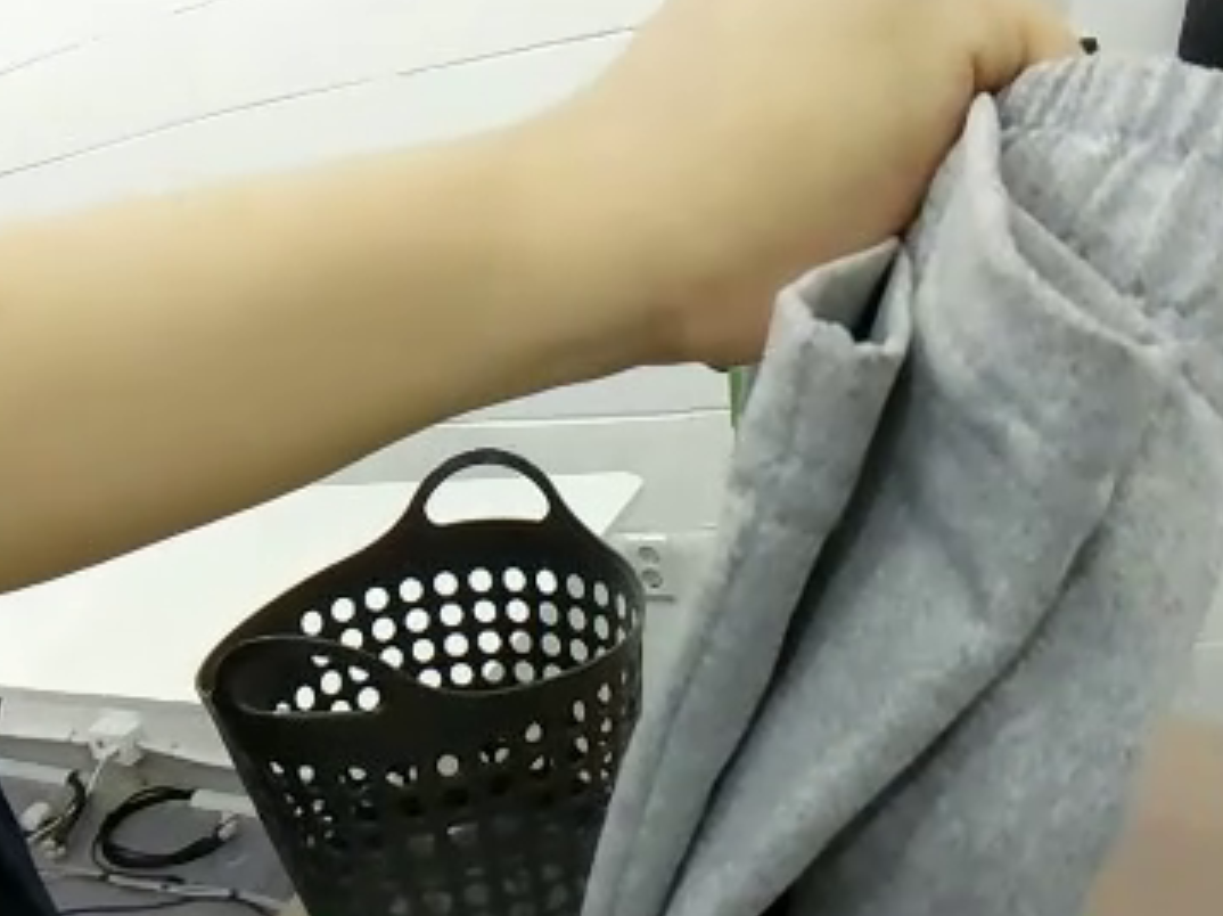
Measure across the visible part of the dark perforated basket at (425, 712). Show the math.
Physical size ≈ 23.1 cm
Edge pixels: (294, 886), (640, 613)
Apparent size = √((640 - 294)² + (886 - 613)²) = 441 px
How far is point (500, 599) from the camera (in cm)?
76.1
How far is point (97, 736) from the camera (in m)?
2.754
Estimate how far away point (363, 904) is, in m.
0.612
